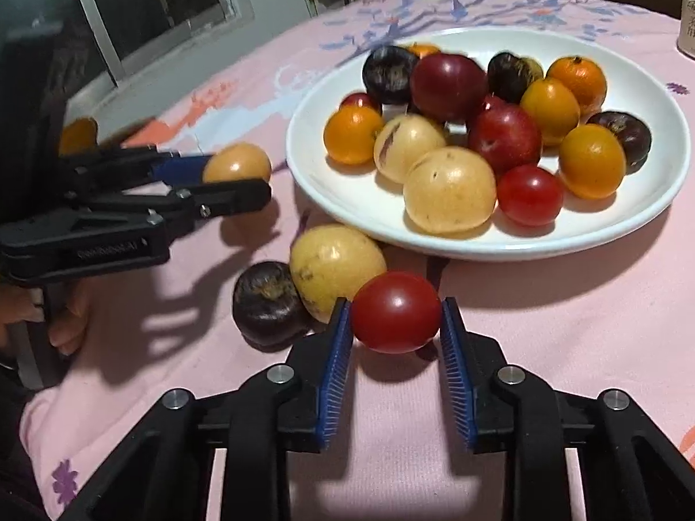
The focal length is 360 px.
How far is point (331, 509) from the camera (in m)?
0.094
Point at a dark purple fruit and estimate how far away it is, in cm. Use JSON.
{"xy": [269, 301], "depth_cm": 14.5}
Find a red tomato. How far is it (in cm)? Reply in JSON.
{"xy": [395, 311], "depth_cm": 11.0}
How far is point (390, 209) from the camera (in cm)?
18.7
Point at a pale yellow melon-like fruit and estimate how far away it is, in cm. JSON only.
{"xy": [336, 264], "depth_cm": 13.1}
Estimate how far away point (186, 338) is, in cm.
15.8
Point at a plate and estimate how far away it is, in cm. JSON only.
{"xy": [666, 166], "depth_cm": 14.5}
